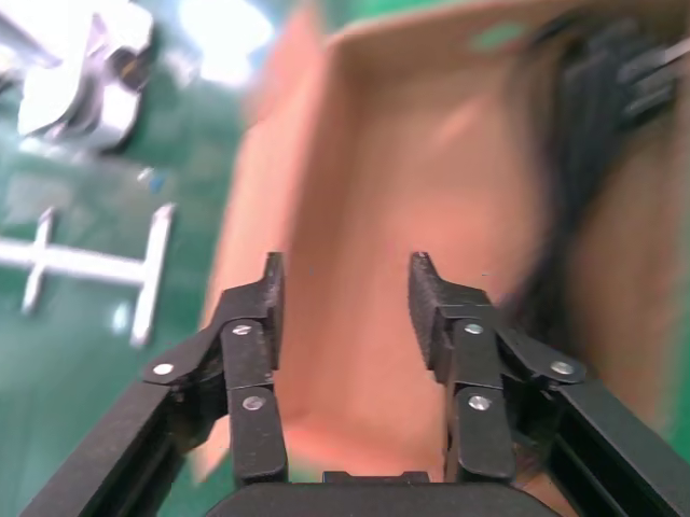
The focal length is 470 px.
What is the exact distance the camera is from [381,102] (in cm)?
32.0

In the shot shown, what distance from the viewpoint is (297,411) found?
0.29 meters

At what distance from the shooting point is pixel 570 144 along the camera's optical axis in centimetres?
22.9

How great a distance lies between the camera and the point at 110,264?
1.91 metres

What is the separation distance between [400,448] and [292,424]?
6.7 cm

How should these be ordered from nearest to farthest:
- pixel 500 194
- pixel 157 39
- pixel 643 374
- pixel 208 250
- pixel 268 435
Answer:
pixel 268 435 < pixel 643 374 < pixel 500 194 < pixel 208 250 < pixel 157 39

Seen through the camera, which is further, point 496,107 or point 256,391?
point 496,107

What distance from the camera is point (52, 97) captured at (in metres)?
1.89

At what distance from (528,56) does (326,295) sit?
0.589 ft

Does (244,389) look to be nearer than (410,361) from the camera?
Yes

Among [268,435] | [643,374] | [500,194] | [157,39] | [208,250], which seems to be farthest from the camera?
[157,39]

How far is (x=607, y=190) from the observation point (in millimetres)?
235

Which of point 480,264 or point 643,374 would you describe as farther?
point 480,264

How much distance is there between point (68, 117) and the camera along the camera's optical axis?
183.7cm

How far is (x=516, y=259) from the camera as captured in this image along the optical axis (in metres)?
0.25

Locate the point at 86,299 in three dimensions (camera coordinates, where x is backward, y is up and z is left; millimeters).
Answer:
(-1943, -178, 1108)

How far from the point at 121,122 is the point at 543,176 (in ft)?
6.99

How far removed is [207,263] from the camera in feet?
5.30

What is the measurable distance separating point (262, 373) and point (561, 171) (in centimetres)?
19.0

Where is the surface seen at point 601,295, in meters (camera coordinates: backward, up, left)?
(-0.229, -0.018, -0.121)

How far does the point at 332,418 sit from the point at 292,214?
13.1 centimetres

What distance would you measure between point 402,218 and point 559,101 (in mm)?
106

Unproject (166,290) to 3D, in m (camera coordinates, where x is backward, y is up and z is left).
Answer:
(-1.718, -0.119, 0.669)
